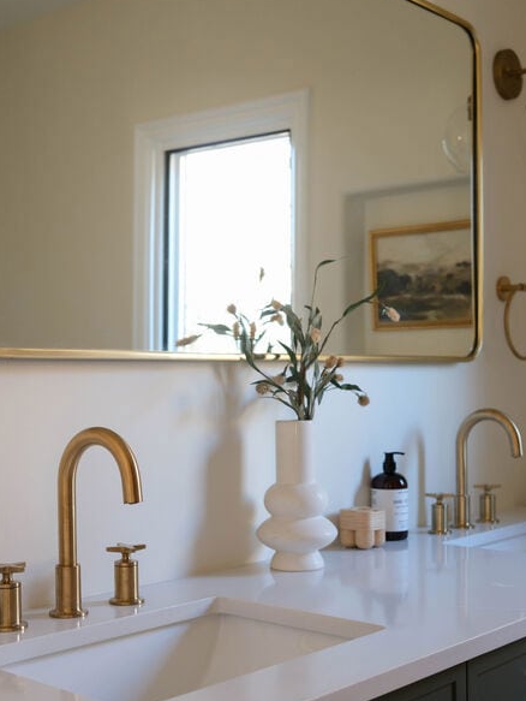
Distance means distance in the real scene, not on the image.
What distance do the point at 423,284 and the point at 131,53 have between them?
37.7 inches

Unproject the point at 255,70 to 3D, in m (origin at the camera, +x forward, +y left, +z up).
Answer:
(1.92, 0.01, 0.51)

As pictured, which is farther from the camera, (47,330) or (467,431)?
(467,431)

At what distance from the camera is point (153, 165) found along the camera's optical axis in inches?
67.1

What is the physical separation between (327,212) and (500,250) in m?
0.78

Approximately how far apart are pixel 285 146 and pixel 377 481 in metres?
0.70

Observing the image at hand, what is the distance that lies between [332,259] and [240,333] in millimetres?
329

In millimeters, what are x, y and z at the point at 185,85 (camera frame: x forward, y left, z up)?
(1774, 130, 442)

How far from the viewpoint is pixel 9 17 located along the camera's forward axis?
147cm

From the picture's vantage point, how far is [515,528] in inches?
95.0

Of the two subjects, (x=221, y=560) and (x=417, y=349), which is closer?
(x=221, y=560)

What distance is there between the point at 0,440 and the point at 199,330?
45 centimetres

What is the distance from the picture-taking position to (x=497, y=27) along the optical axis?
2699 mm

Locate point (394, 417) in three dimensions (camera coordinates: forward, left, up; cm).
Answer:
(230, -29, -15)

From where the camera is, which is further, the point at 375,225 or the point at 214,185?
the point at 375,225

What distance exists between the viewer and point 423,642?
52.6 inches

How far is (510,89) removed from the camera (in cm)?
271

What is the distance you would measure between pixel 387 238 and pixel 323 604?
3.15 feet

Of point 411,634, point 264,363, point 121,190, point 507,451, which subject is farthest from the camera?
point 507,451

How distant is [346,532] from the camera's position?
2.07 meters

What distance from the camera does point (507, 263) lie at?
273 centimetres

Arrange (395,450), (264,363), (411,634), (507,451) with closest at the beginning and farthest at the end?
(411,634)
(264,363)
(395,450)
(507,451)

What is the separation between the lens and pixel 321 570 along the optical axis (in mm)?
1832
